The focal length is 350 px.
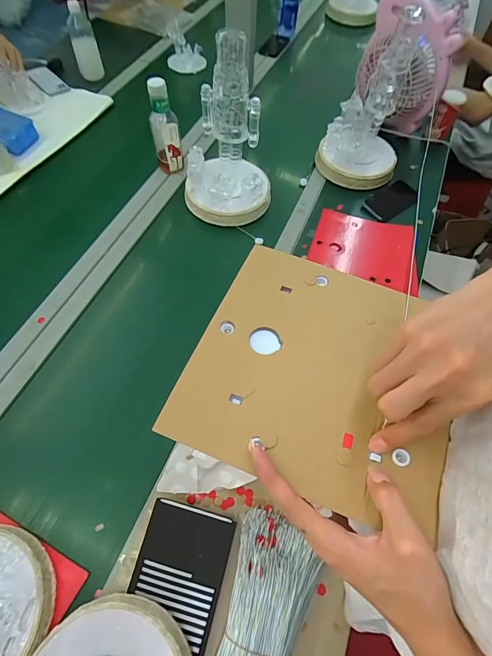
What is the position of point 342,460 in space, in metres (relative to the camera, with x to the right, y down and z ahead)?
(0.074, 0.101, 0.264)

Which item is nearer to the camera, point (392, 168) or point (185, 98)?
point (392, 168)

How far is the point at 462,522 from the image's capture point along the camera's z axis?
21.3 cm

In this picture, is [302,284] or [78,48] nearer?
[302,284]

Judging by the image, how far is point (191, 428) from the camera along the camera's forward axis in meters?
0.27

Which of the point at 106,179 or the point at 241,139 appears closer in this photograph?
the point at 241,139

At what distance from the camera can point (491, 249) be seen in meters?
0.91

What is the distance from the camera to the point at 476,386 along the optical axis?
21.3 centimetres

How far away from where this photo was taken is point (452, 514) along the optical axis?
0.735 ft

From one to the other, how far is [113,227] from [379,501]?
31.93 inches

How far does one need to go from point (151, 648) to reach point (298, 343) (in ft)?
1.40

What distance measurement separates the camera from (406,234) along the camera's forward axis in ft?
2.79

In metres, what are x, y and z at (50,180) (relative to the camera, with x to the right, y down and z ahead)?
(-0.583, -0.438, 1.058)

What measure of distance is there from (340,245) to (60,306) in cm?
64.1

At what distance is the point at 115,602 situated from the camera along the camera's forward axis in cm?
44.5

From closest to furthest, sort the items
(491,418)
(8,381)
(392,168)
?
(491,418), (8,381), (392,168)

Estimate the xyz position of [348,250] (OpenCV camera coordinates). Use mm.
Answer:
(243, -183, 828)

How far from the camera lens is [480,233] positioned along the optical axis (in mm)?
1242

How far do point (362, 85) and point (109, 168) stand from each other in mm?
825

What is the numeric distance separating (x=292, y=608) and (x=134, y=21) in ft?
6.37

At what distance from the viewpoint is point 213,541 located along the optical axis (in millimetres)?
499

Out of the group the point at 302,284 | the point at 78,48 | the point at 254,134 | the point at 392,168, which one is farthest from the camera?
the point at 78,48

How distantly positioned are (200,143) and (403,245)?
0.60 m
